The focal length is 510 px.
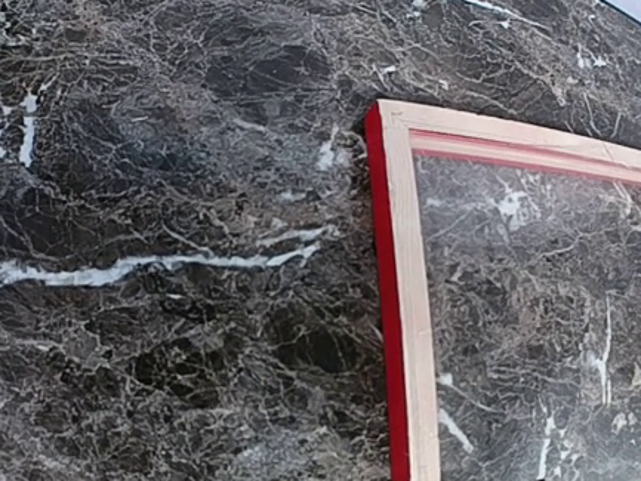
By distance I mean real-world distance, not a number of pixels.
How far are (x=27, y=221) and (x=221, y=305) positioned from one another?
0.316 ft

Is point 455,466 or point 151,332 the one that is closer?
point 151,332

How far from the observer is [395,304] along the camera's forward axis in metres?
0.224

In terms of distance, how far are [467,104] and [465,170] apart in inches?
1.84

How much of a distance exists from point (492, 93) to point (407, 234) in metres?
0.137

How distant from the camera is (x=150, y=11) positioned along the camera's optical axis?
0.806 feet

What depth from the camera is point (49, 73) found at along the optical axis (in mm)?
220

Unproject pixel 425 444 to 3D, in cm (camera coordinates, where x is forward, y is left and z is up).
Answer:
(20.6, -4.6, -8.9)

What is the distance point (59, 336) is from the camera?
0.635 feet

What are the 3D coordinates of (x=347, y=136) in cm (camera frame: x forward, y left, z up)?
(26.2, -1.4, 5.4)

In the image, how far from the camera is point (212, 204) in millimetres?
230

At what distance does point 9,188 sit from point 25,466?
0.405 feet

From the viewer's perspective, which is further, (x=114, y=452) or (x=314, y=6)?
(x=314, y=6)

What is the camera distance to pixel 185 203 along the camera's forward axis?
0.226 metres

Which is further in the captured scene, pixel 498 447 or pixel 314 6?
pixel 314 6

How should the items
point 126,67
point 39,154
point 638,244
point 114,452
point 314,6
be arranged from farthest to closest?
point 638,244
point 314,6
point 126,67
point 39,154
point 114,452

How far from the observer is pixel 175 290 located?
0.704 ft

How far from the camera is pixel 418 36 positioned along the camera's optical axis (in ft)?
0.982

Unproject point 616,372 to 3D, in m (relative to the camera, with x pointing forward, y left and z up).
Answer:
(0.286, -0.194, -0.084)

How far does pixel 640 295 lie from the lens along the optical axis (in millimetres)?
310

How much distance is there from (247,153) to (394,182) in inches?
2.82

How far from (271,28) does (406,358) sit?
0.188 meters

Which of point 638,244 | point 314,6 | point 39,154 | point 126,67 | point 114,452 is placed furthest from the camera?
point 638,244
